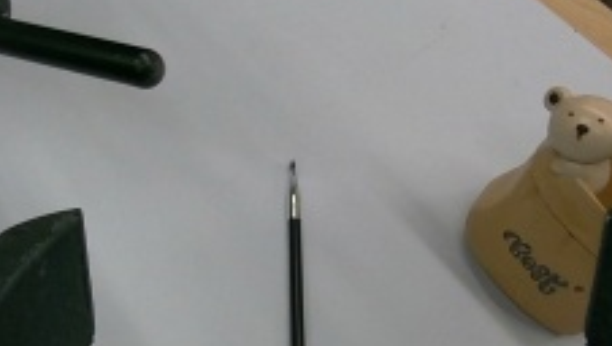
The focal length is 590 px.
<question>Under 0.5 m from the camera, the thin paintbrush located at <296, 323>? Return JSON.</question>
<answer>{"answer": true}</answer>
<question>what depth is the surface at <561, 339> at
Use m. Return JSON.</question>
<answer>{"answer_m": 0.275}</answer>
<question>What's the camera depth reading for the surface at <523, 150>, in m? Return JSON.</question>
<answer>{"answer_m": 0.349}</answer>
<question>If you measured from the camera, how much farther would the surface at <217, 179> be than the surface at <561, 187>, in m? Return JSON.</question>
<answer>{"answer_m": 0.052}</answer>
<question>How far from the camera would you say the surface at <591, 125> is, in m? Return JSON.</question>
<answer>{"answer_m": 0.218}</answer>
